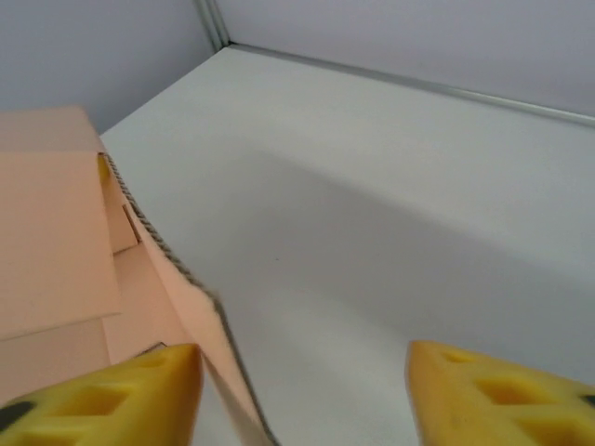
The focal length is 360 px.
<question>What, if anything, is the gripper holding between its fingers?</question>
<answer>The gripper doesn't appear to be holding anything between its fingers.</answer>
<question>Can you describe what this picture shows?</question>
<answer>Two yellow gripper fingers are above a plain pale surface, with an open cardboard box on the left and light-coloured panels at the back.</answer>
<question>Give me the direct distance from the table located at (373, 251) to the spot at pixel (381, 180).</question>
<answer>10 cm</answer>
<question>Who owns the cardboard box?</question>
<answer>Can't tell from the photo.</answer>
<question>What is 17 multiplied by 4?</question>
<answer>68</answer>
